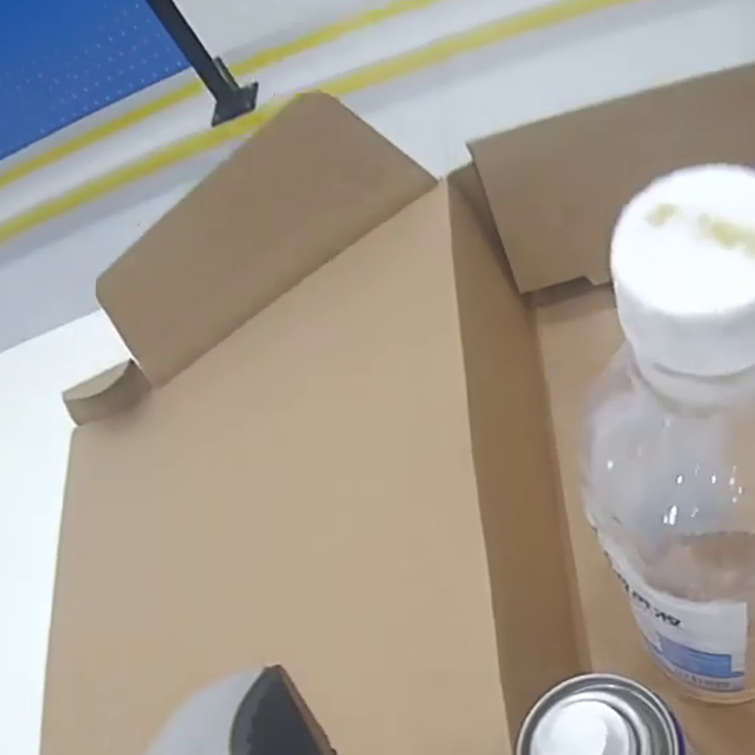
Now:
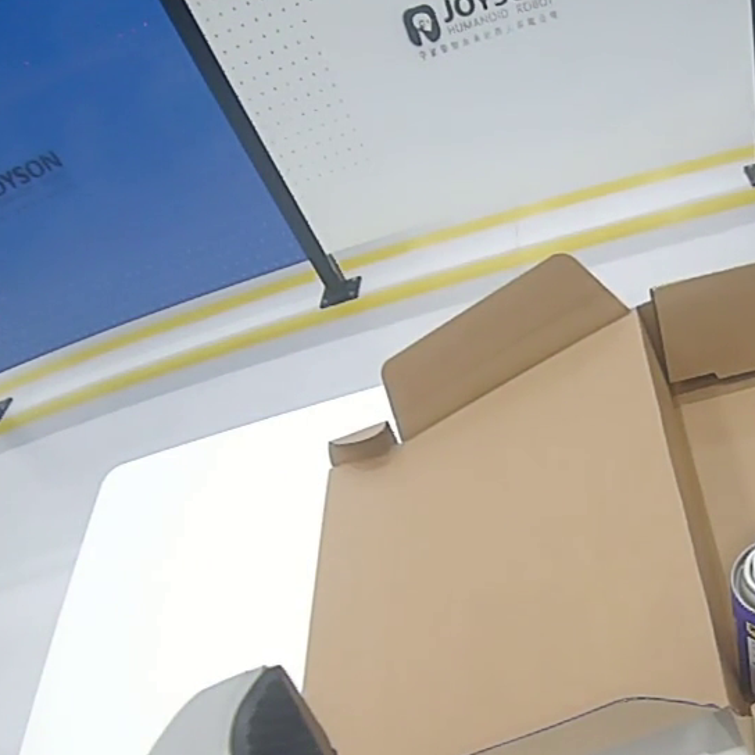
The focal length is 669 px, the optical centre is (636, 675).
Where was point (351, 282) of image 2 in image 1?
[246, 91]
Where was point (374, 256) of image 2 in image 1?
[274, 54]
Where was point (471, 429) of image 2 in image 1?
[231, 380]
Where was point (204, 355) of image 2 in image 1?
[85, 195]
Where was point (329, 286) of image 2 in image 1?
[220, 98]
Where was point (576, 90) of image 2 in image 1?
out of view
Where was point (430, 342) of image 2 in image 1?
[151, 245]
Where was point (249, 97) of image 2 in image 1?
out of view
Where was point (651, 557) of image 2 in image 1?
[435, 649]
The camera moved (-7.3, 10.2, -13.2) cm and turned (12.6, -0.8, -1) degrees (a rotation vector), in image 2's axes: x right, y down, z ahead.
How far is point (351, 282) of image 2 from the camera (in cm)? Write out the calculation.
Same point in image 1: (246, 91)
Lens distortion: too large to triangulate
Depth by eye ≈ 226.8 cm
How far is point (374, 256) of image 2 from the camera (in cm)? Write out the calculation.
Same point in image 1: (274, 54)
Lens distortion: too large to triangulate
Depth by eye ≈ 225.5 cm
